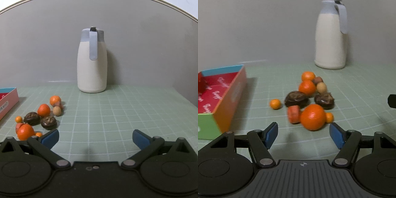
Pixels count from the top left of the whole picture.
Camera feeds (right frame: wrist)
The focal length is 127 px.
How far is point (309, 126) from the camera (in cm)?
18.8
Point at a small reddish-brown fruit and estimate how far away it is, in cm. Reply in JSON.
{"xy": [317, 79], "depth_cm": 31.6}
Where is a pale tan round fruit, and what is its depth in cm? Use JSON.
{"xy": [321, 87], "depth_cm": 29.7}
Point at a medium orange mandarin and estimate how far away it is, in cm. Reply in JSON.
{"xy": [307, 87], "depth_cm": 27.4}
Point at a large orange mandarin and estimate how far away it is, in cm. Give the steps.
Pixel: (313, 117)
Endpoints: (304, 127), (322, 108)
Apparent span = √((322 - 304)² + (127 - 108)²) = 26 px
True span ≈ 4.1 cm
Distance from the camera = focal length · true span / apparent span = 127 · 4.1 / 26 = 20.0 cm
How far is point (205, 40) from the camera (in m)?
0.423
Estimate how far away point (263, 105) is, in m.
0.260
